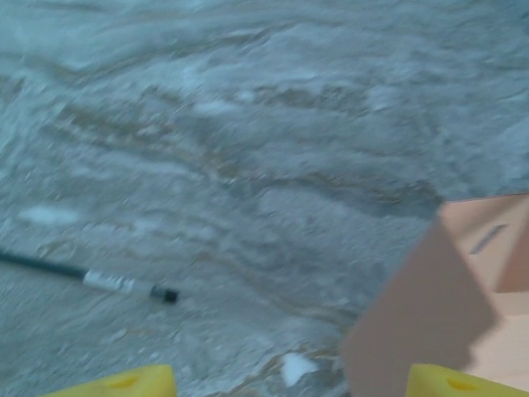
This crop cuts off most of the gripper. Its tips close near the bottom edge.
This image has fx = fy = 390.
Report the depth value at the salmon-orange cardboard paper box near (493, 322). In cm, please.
12.5 centimetres
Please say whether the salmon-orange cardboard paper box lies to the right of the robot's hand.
yes
